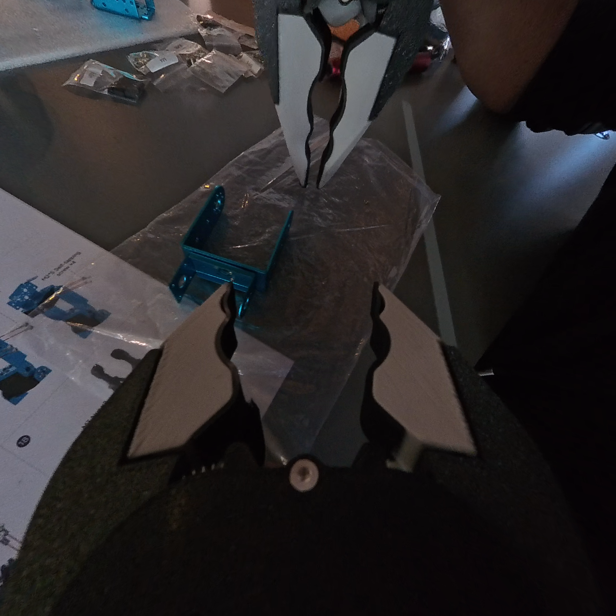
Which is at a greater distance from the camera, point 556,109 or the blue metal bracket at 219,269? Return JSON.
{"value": "point 556,109"}
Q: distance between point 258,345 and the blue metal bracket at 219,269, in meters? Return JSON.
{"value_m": 0.054}
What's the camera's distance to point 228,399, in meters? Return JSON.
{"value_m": 0.071}
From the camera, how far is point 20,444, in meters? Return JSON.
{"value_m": 0.124}
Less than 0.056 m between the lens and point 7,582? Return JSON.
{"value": false}
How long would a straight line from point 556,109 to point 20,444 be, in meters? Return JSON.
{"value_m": 0.530}
